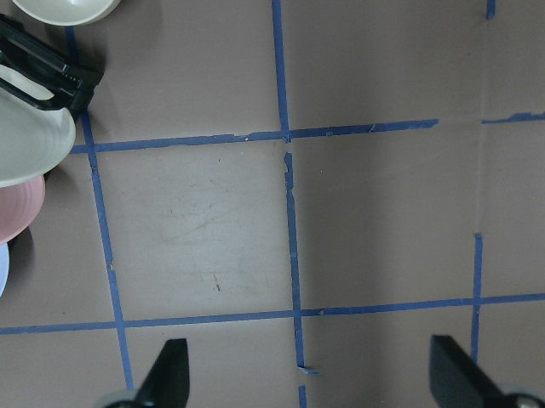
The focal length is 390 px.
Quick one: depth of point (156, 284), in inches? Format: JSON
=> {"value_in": 20.6}
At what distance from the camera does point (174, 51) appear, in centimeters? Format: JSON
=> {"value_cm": 45.9}
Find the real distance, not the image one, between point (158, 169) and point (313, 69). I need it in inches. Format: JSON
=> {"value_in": 8.8}
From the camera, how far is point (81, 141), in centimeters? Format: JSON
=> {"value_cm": 48.1}
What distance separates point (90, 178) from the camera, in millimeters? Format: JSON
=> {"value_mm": 492}
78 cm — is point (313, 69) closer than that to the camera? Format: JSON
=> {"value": true}
